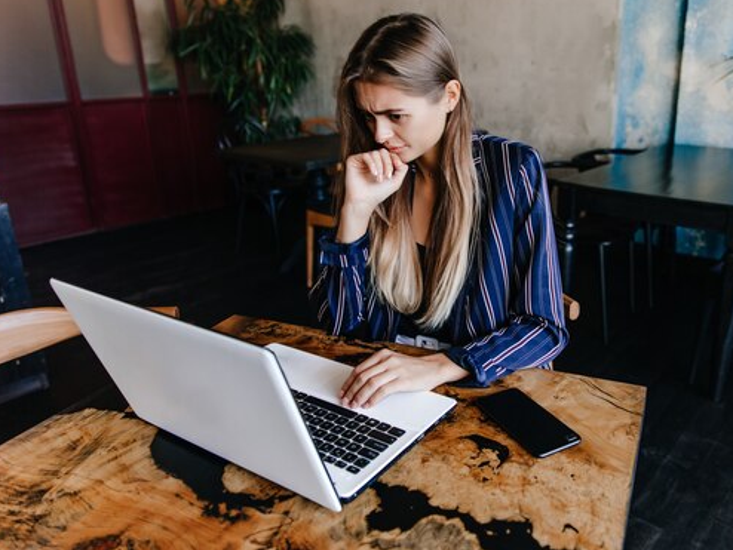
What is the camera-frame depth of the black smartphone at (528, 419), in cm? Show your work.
Edge pixels: (488, 394), (562, 451)
Actual size across the view ≈ 13.6 cm
Apparent size = √((562 - 488)² + (451 - 394)²) = 93 px
Focal length ≈ 570 px
Distance = focal length · actual size / apparent size = 570 · 13.6 / 93 = 83.4 cm
